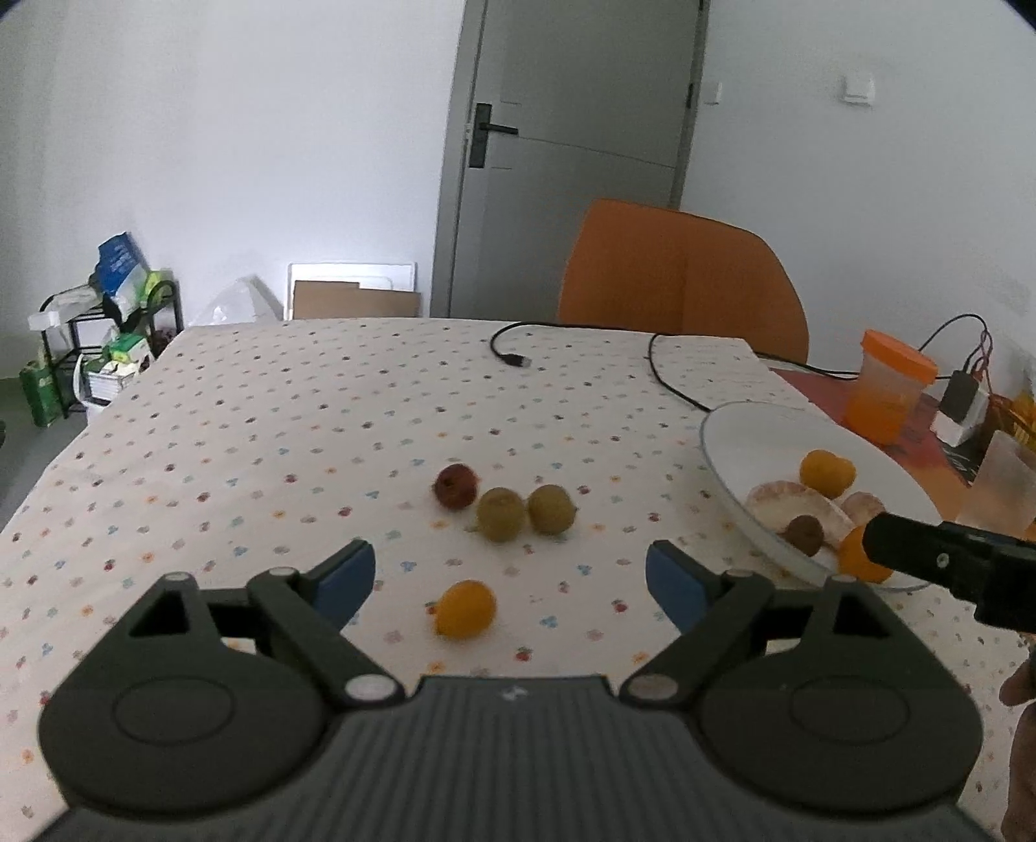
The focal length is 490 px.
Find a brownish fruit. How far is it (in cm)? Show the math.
Location: (551, 510)
Edges: (537, 488), (563, 531)
Size in pixels = √((563 - 537)² + (531 - 488)²) = 50 px
Actual size ≈ 2.7 cm
Distance = focal length × actual size / size in pixels = 490 × 2.7 / 50 = 26.5 cm
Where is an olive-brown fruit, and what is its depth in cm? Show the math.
Location: (502, 510)
Edges: (500, 488), (500, 542)
Size in pixels = 542 - 488 = 54 px
Actual size ≈ 2.8 cm
Distance = focal length × actual size / size in pixels = 490 × 2.8 / 54 = 25.4 cm
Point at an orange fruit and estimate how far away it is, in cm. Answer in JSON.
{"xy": [465, 609], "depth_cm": 19.0}
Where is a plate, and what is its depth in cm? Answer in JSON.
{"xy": [750, 442], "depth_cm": 33.5}
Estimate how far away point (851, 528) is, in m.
0.26
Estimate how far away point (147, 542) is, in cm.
20.1
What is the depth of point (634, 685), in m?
0.06
